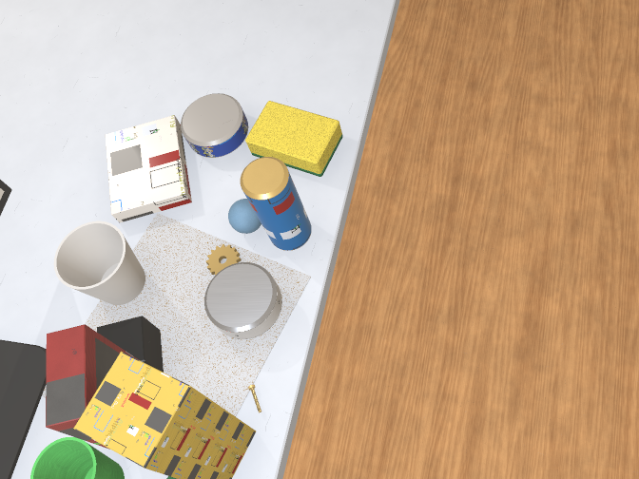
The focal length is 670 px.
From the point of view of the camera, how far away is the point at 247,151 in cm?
89.0

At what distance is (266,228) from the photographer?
76.8 centimetres

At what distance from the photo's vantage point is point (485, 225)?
1641 millimetres

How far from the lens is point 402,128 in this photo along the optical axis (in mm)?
1812

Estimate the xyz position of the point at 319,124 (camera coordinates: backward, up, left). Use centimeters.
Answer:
(-84.5, 14.5, -0.1)

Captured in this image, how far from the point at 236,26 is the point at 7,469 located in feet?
2.16

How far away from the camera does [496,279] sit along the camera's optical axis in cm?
157.4

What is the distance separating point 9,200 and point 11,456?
0.35m

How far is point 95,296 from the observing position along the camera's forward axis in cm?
77.5

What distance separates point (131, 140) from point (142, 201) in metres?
0.10

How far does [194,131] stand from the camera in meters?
0.88

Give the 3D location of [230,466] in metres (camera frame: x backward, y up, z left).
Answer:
(-0.688, -0.233, 0.091)

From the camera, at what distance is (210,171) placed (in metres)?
0.89

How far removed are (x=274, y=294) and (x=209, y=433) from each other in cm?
18.9

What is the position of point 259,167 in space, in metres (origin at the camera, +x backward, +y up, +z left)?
(-0.711, 0.076, 0.064)

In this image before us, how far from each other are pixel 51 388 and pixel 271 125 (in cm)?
42.0

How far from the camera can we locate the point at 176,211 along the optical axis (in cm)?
86.9

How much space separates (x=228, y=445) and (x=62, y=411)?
16.5 cm

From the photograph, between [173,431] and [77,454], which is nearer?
[173,431]
